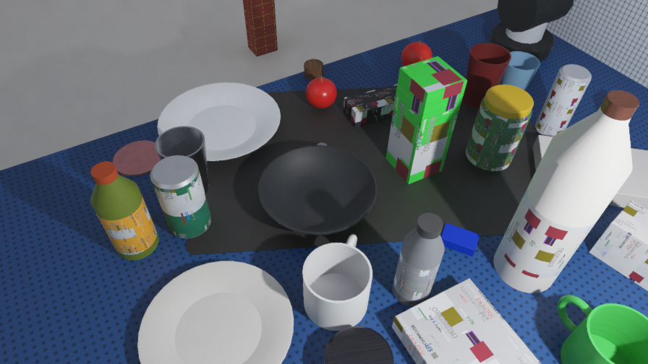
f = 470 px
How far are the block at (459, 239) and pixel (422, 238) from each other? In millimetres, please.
Approximately 173 millimetres.
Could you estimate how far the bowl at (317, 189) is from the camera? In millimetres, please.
I'd say 799 millimetres.
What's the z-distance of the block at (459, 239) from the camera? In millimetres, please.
It's roughly 716 millimetres from the lens.
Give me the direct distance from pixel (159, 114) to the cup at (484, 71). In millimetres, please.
Straight line: 1507 millimetres.
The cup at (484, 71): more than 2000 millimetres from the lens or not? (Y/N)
N
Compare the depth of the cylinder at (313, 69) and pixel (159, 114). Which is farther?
I think pixel (159, 114).
